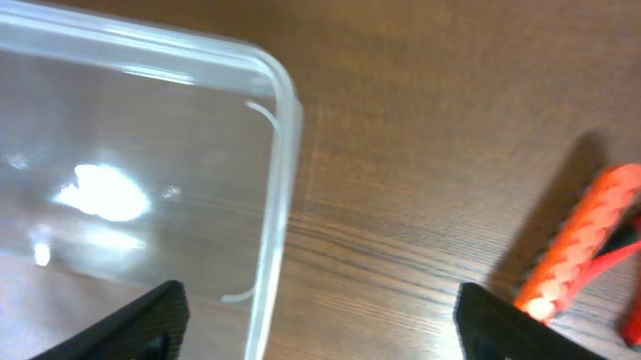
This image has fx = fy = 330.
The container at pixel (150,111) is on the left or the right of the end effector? Left
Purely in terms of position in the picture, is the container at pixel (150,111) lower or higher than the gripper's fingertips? Higher
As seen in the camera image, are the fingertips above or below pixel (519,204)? Below
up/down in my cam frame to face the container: Up
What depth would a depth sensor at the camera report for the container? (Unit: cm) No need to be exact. 23 cm
